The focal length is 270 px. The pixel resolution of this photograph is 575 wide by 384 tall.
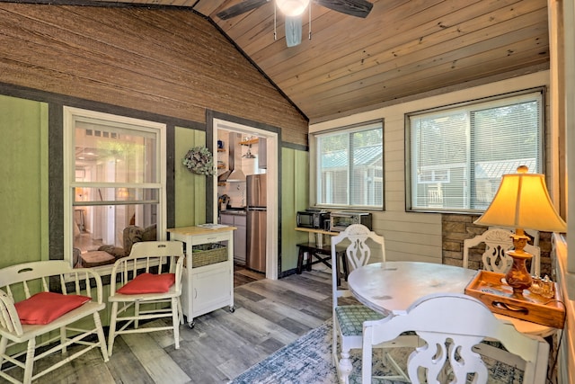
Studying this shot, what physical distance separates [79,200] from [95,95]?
967mm

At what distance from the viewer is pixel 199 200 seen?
3.29m

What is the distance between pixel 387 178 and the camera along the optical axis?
3768 millimetres

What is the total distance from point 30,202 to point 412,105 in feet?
13.5

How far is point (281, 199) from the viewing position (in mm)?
4285

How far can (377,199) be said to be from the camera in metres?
3.97

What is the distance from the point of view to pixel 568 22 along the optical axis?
741mm

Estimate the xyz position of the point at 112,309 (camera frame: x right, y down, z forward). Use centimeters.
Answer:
(-149, 100, 234)

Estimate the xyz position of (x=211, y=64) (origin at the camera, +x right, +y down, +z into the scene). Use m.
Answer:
(-0.95, -1.59, 3.42)

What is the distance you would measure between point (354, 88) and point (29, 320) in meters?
3.98

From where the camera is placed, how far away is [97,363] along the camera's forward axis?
2117 mm

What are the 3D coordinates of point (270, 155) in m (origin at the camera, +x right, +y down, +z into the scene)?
(-0.26, -0.57, 4.21)

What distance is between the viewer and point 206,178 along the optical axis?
334cm

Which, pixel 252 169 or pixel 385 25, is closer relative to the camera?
pixel 385 25

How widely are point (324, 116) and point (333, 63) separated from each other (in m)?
1.10

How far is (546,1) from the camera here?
2.21 metres

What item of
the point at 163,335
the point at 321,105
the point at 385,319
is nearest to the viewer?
the point at 385,319

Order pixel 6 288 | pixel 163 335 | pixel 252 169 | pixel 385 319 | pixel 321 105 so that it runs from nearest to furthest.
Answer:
pixel 385 319, pixel 6 288, pixel 163 335, pixel 321 105, pixel 252 169

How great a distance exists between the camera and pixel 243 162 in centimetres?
636

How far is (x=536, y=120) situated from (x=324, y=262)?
303cm

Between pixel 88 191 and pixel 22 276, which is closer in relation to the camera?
pixel 22 276

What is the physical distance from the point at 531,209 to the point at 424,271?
0.88 m

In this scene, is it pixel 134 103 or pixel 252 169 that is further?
pixel 252 169
